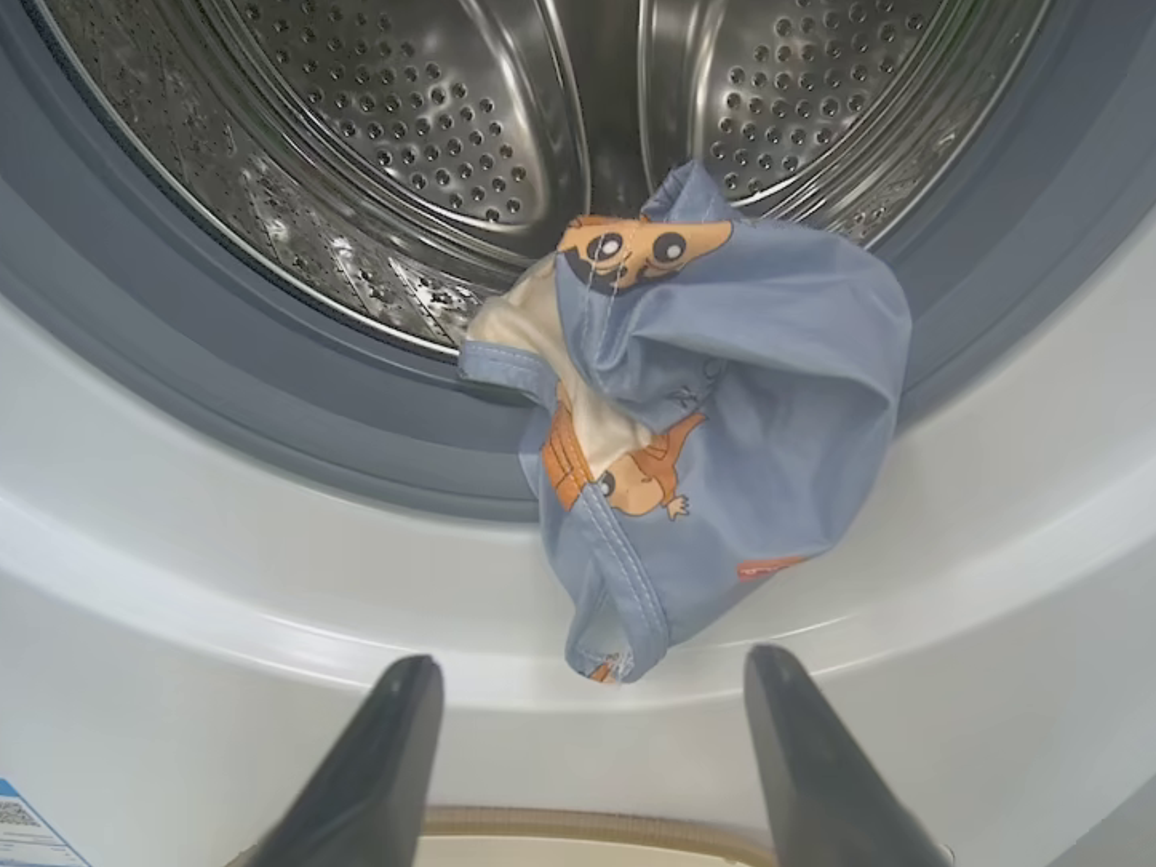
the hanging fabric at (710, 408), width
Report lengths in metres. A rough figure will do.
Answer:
0.11 m, roughly.
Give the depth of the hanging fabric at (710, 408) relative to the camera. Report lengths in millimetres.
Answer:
It's 210 mm away.
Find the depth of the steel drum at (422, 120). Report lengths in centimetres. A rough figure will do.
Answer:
Maybe 50 cm.
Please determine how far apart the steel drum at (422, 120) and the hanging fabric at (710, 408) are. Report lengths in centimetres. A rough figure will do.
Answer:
The distance is about 40 cm.
